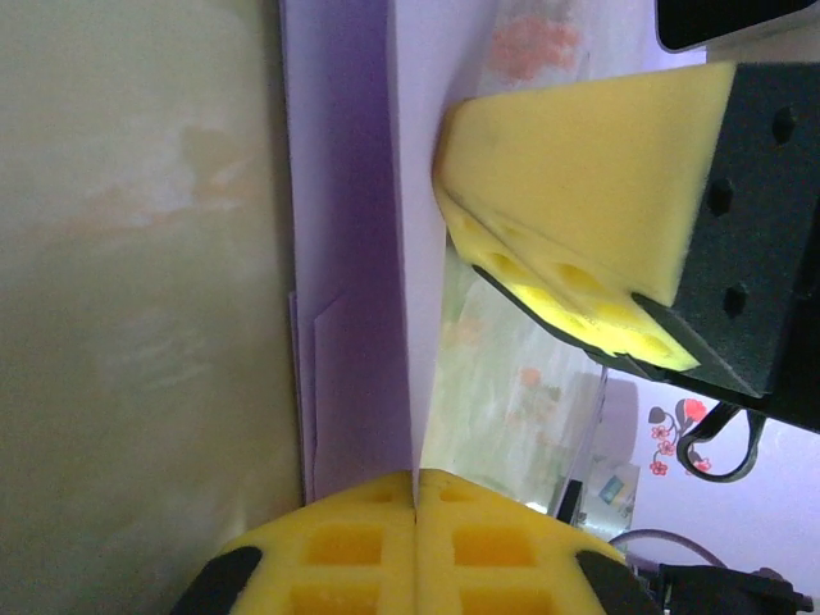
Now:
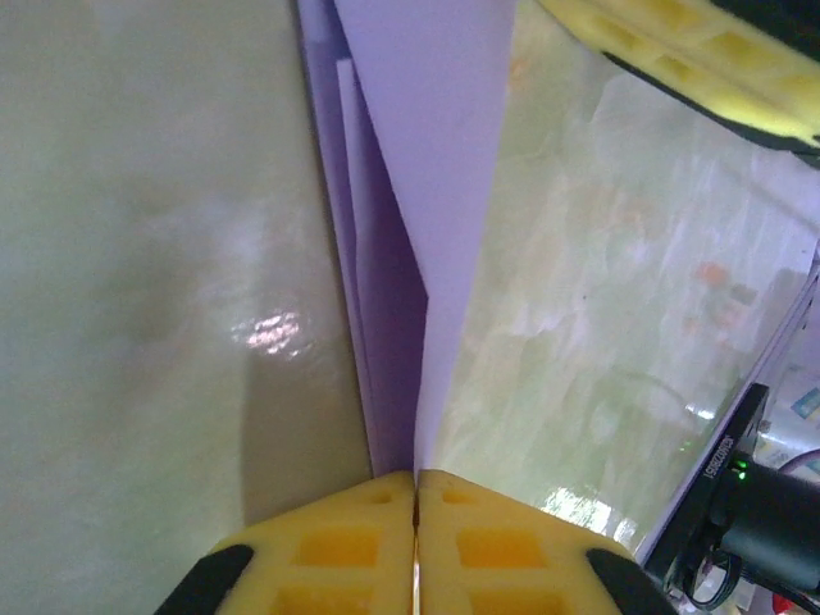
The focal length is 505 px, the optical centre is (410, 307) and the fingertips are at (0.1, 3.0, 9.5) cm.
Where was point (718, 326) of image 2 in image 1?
[536, 420]
